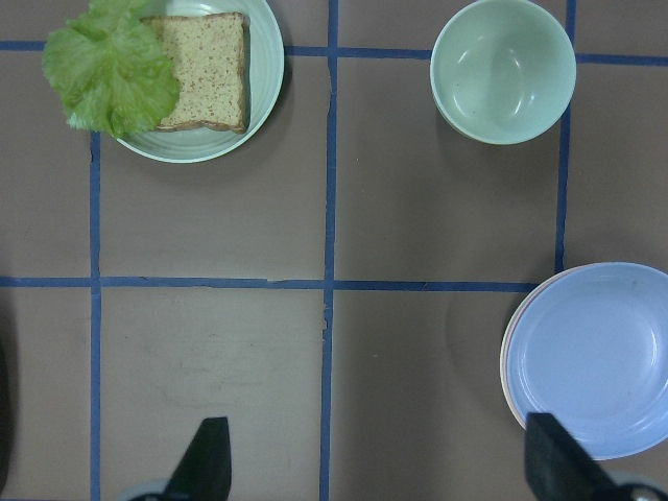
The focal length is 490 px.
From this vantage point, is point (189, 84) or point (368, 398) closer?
point (189, 84)

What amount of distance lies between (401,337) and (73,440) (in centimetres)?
36.7

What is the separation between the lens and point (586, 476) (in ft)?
0.35

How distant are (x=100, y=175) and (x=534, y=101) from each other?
0.45m

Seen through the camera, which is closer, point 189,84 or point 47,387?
point 189,84

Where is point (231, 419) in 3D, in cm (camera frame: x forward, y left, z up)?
(51.9, 11.8, -18.1)

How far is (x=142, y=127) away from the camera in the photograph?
474 mm

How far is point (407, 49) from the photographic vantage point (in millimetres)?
493

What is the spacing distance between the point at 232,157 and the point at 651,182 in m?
0.44

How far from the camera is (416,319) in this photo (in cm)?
51.5

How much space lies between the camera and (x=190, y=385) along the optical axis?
0.52m

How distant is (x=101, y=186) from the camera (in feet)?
1.64

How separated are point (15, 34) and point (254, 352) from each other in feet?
1.31

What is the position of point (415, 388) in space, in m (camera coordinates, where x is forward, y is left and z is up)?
(0.520, -0.078, -0.149)

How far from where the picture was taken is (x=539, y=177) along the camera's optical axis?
506mm

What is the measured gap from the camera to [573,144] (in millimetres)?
503

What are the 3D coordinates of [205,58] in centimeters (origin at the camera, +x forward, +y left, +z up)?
(47.6, 13.4, 18.6)

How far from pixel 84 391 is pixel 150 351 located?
0.278 ft

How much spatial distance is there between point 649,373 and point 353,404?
12.30 inches

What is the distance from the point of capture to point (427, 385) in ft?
1.71
